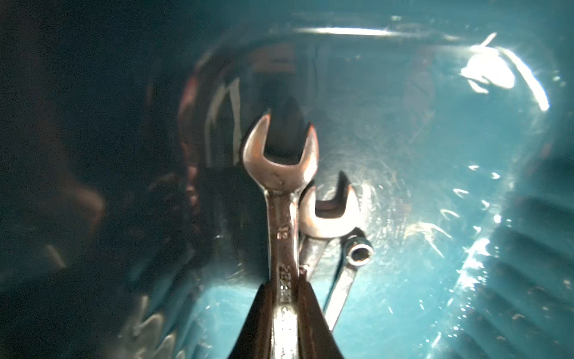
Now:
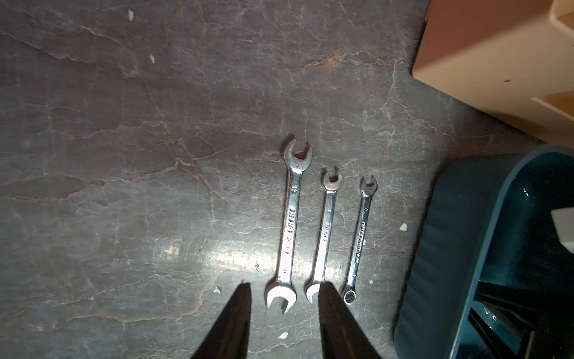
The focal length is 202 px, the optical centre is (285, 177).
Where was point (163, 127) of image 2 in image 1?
out of view
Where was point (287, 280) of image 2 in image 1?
out of view
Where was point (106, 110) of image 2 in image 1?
out of view
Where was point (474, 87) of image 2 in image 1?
out of view
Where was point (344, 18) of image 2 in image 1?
out of view
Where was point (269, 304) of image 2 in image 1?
out of view
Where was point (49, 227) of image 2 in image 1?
out of view
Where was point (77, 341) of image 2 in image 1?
out of view
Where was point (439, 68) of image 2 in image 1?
out of view
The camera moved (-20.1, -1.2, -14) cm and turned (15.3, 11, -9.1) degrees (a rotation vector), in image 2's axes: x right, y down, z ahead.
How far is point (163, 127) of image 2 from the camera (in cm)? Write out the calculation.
In image 1: out of view, so can't triangulate
Depth by eye: about 15.6 cm
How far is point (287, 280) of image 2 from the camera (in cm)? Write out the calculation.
In image 1: out of view, so can't triangulate
Depth by eye: about 19.1 cm
